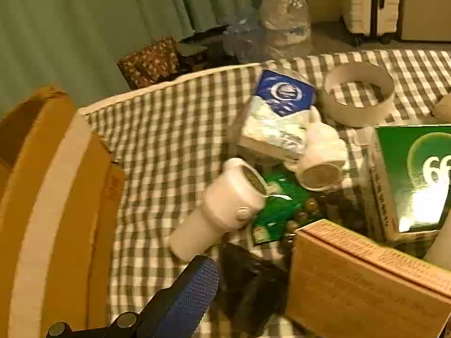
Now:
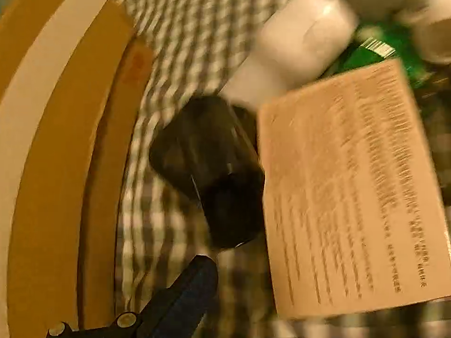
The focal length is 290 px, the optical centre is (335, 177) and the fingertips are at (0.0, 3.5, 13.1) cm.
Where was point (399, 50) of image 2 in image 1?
[286, 188]
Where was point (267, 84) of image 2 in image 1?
[208, 231]
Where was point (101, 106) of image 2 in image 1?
[95, 217]
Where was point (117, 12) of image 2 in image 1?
[99, 143]
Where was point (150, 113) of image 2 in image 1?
[126, 223]
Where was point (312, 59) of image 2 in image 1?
[236, 222]
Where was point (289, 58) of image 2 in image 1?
[221, 220]
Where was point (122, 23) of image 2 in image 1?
[103, 152]
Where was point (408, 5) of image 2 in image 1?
[291, 157]
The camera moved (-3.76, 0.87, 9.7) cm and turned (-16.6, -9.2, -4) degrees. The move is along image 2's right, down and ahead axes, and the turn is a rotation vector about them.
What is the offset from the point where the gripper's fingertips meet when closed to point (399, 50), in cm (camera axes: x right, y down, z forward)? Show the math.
Same point in image 1: (286, 188)
Lens distortion: too large to triangulate
Depth by eye ≈ 14.8 cm
Right of the camera ≈ 3.6 cm
Down from the camera ≈ -7.1 cm
From the fingertips = (right, down, depth) − fingertips = (3.6, -7.1, 14.8) − (0.0, 3.5, 13.1) = (3.6, -10.6, 1.7) cm
Between the fingers? no
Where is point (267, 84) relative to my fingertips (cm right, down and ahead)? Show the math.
Same point in image 1: (208, 231)
Lens distortion: too large to triangulate
Depth by eye ≈ 15.6 cm
Right of the camera ≈ -3.9 cm
Down from the camera ≈ -5.3 cm
From the fingertips = (right, down, depth) − fingertips = (-3.9, -5.3, 15.6) − (0.0, 3.5, 13.1) = (-3.9, -8.8, 2.5) cm
Between the fingers? no
